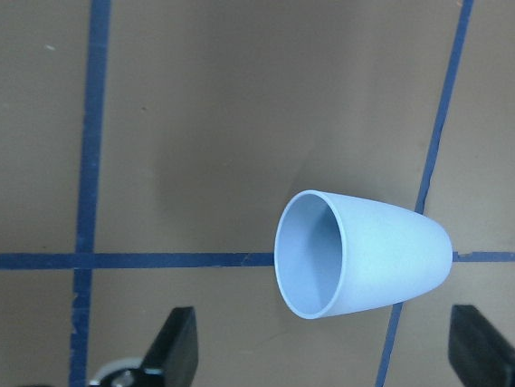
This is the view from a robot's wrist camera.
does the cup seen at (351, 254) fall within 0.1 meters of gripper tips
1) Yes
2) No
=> 1
